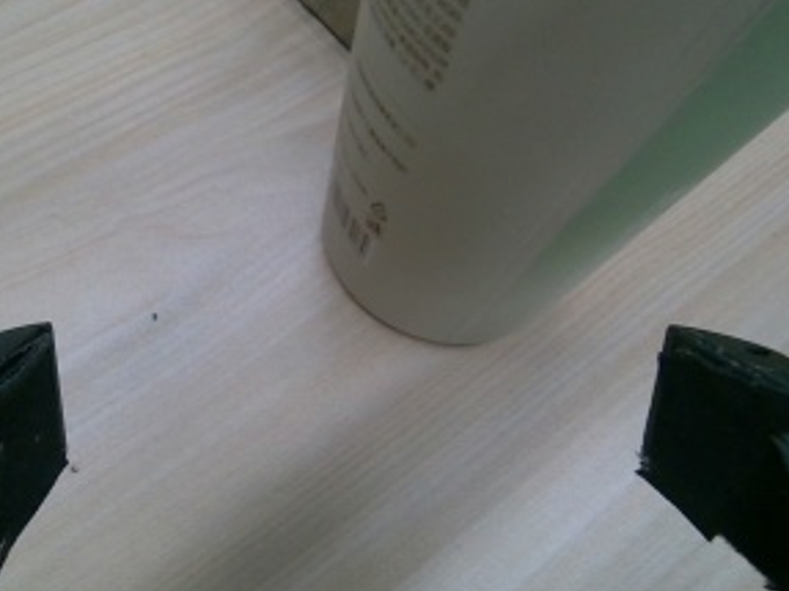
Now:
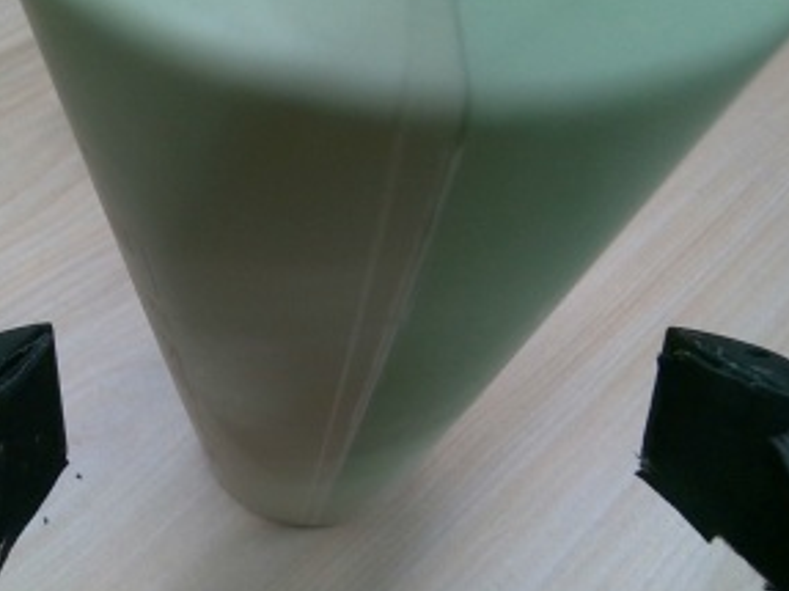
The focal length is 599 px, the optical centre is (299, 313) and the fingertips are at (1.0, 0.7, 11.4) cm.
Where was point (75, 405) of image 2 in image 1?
[182, 204]
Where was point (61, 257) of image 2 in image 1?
[167, 51]
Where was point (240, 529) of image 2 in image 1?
[369, 341]
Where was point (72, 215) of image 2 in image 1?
[179, 9]
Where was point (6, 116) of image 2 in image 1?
out of view
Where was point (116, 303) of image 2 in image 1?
[230, 104]
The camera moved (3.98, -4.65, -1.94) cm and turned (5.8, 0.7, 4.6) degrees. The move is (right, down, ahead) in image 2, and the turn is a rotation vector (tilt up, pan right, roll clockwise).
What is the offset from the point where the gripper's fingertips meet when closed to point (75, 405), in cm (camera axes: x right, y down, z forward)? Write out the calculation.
Match in image 1: (182, 204)
Lens distortion: small
With the camera's turn undone = (182, 204) rotated by (-5.8, -0.7, -4.6) degrees = (170, 275)
Shift in y = 275 - 405 = -130 px
Pixels from centre = 275 - 313 = -38 px
Depth = (focal length · move down - pixels from centre · move ahead) / shift = (599 · (-4.65) - (-38) · (-1.94)) / (-130) = (-2785.35 - 73.72) / (-130) = -2859.07 / (-130) = 22.0 cm
Right of the camera = (x - centre x) · depth / focal length = (75 - 299) · 22.0 / 599 = -8.2 cm
Down from the camera = (y - centre y) · depth / focal length = (405 - 313) · 22.0 / 599 = 3.4 cm
Offset = (right, down, depth) - fingertips = (-8.2, 3.4, 22.0) - (1.0, 0.7, 11.4) = (-9.2, 2.7, 10.6) cm
Between the fingers? no
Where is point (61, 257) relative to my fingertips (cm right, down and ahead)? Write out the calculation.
Match in image 1: (167, 51)
Lens distortion: small
With the camera's turn undone = (167, 51) rotated by (-5.8, -0.7, -4.6) degrees = (147, 131)
Shift in y = 131 - 257 = -126 px
Pixels from centre = 131 - 313 = -182 px
Depth = (focal length · move down - pixels from centre · move ahead) / shift = (599 · (-4.65) - (-182) · (-1.94)) / (-126) = (-2785.35 - 353.08) / (-126) = -3138.43 / (-126) = 24.9 cm
Right of the camera = (x - centre x) · depth / focal length = (61 - 299) · 24.9 / 599 = -9.9 cm
Down from the camera = (y - centre y) · depth / focal length = (257 - 313) · 24.9 / 599 = -2.3 cm
Offset = (right, down, depth) - fingertips = (-9.9, -2.3, 24.9) - (1.0, 0.7, 11.4) = (-10.9, -3.0, 13.5) cm
Between the fingers? no
